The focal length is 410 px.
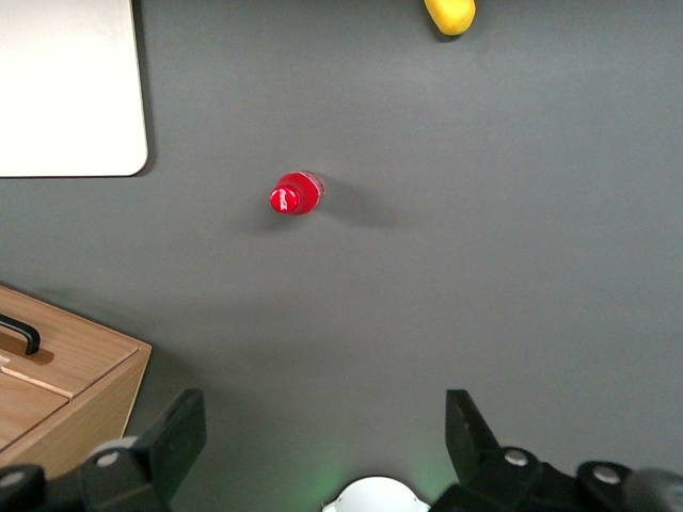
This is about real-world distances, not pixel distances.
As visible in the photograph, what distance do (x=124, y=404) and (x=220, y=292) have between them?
225mm

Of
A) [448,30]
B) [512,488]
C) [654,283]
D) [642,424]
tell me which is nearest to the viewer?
[512,488]

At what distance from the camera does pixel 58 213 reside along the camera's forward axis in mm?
611

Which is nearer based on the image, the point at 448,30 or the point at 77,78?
the point at 448,30

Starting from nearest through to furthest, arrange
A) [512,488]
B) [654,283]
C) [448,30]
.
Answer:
[512,488] → [448,30] → [654,283]

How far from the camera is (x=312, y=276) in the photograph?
2.017ft

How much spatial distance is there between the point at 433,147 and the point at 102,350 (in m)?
0.565

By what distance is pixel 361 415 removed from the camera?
0.661m

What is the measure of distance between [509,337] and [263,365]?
382 millimetres

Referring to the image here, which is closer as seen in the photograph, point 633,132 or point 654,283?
point 633,132

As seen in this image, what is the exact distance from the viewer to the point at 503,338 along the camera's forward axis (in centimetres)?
62.0

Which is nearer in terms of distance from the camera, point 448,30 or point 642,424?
point 448,30

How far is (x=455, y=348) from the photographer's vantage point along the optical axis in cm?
62.7

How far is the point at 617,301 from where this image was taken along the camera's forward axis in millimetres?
597

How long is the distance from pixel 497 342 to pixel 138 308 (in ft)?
1.829

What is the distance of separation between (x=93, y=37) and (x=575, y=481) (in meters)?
0.699

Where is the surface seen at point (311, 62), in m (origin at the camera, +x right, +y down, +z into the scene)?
(-0.047, -0.262, 0.551)

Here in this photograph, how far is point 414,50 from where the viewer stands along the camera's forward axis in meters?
0.544

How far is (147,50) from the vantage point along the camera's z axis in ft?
1.811

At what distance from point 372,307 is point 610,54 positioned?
455 millimetres

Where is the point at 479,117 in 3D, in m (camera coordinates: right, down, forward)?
(0.180, -0.187, 0.552)

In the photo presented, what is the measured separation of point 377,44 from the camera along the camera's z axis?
1.785 ft

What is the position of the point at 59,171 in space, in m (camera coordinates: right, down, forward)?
(-0.418, -0.125, 0.593)
